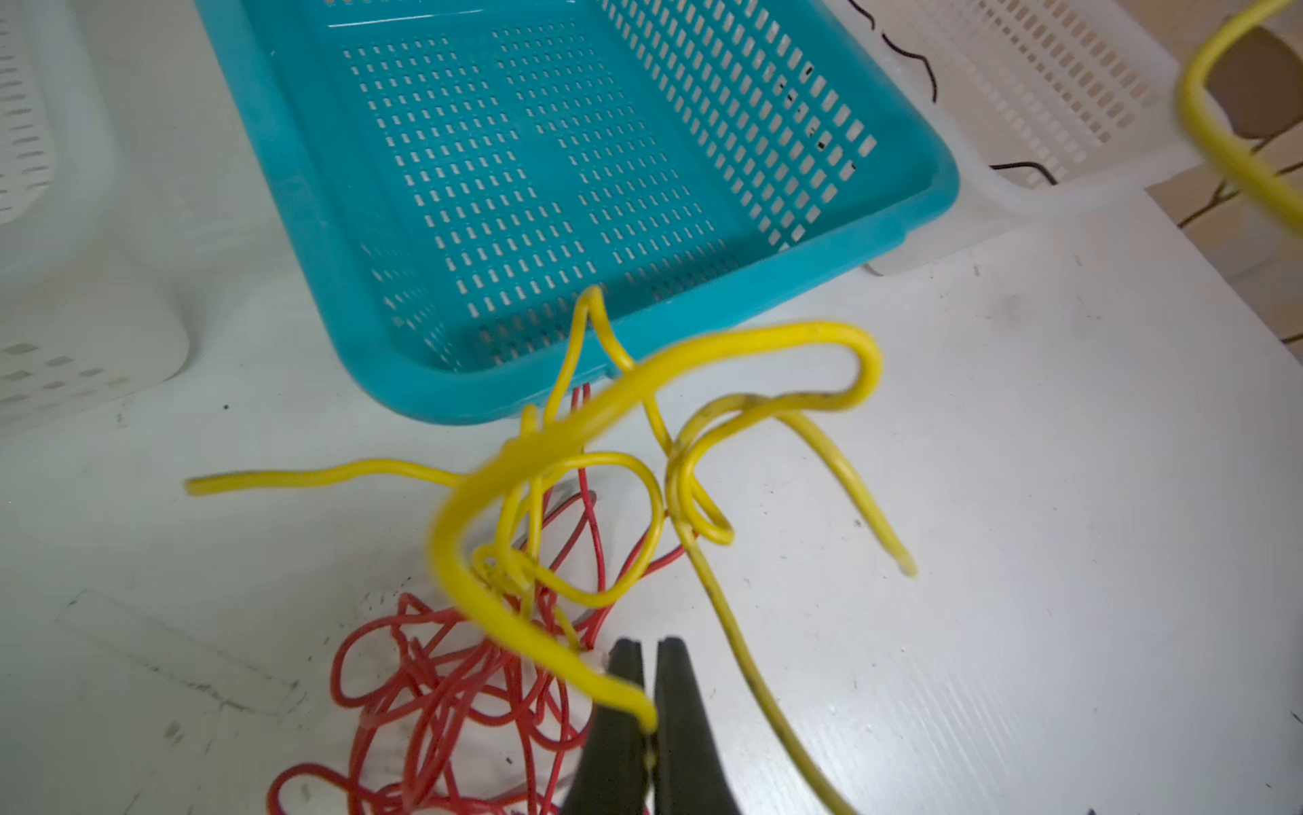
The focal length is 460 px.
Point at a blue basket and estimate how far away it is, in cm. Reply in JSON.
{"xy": [504, 154], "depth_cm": 28.8}
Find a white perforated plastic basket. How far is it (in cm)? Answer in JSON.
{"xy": [1056, 80], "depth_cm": 35.4}
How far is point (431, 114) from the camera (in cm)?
28.7
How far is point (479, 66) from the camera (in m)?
0.31
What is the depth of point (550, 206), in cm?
28.0
